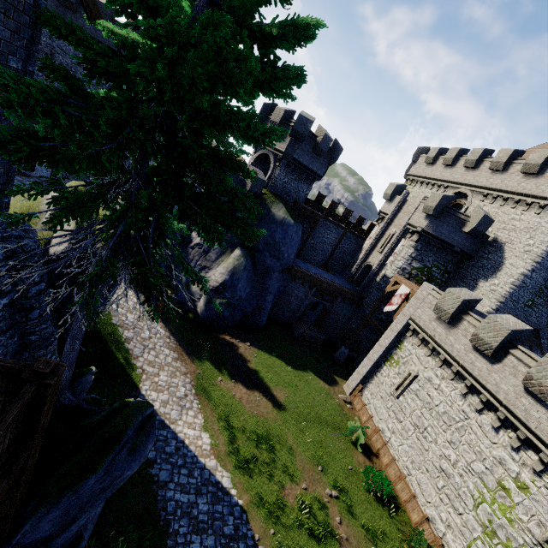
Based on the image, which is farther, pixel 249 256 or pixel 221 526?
pixel 249 256

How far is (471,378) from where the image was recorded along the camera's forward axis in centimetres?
1486

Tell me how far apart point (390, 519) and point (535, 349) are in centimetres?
2017

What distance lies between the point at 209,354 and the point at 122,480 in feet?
41.9

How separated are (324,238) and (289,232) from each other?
350 inches

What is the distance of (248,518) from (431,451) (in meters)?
10.9

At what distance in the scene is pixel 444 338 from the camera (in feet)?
55.3

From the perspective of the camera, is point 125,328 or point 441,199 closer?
point 125,328

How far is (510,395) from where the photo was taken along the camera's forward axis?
13023 millimetres

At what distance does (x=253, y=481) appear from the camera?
42.2 feet

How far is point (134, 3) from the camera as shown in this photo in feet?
12.9

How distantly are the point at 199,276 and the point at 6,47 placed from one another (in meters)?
5.41

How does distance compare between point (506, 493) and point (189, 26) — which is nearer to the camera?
point (189, 26)

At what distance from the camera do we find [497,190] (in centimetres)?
2403

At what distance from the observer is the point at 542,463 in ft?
37.9

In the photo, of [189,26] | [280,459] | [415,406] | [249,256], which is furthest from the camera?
[249,256]

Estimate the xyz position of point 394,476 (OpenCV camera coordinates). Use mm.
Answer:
(7375, 12414, 16797)

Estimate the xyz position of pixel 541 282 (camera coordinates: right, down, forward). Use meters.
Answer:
(20.05, 0.61, 20.53)

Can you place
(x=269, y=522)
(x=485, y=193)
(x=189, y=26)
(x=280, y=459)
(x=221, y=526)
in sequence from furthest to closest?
(x=485, y=193)
(x=280, y=459)
(x=269, y=522)
(x=221, y=526)
(x=189, y=26)

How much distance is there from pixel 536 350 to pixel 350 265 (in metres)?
18.1

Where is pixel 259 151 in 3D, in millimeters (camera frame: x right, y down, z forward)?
(-1362, -11842, 26406)

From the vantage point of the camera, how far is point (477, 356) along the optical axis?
14.9 m

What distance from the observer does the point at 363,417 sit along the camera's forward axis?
20.4 metres
